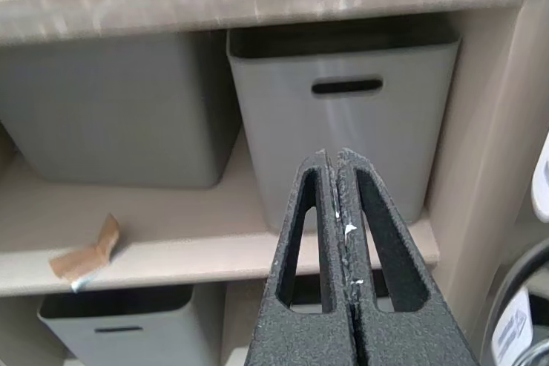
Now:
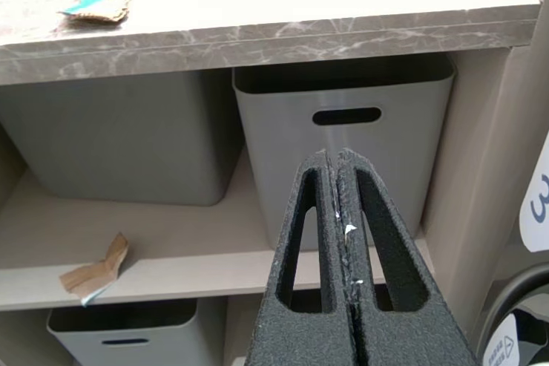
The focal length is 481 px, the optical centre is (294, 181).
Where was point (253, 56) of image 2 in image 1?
[247, 15]
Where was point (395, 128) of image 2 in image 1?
[398, 99]
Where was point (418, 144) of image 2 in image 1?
[421, 117]
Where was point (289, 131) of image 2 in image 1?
[287, 103]
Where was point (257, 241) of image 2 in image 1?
[255, 224]
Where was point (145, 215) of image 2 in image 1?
[138, 199]
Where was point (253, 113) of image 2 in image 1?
[248, 84]
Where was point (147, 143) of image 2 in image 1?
[139, 122]
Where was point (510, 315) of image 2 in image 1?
[521, 290]
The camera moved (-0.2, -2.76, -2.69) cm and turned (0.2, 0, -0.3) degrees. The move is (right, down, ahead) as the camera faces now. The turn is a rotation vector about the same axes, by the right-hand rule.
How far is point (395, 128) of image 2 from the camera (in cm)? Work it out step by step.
Match in image 1: (398, 99)
Lens distortion: small
Corrected for the turn = (398, 99) rotated by (-0.2, 0, 0.3) degrees = (398, 101)
Shift in y = 101 - 128 = -27 px
Pixels from centre = 101 - 181 = -80 px
Depth = (focal length * move down - pixels from centre * move ahead) / shift = (481 * (-2.76) - (-80) * (-2.69)) / (-27) = (-1327.56 - 215.2) / (-27) = -1542.76 / (-27) = 57.1 cm
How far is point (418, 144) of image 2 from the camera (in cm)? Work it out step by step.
Match in image 1: (421, 117)
Lens distortion: small
Corrected for the turn = (421, 117) rotated by (-0.2, 0, 0.3) degrees = (421, 119)
Shift in y = 119 - 144 = -25 px
Pixels from centre = 119 - 181 = -62 px
Depth = (focal length * move down - pixels from centre * move ahead) / shift = (481 * (-2.76) - (-62) * (-2.69)) / (-25) = (-1327.56 - 166.78) / (-25) = -1494.34 / (-25) = 59.8 cm
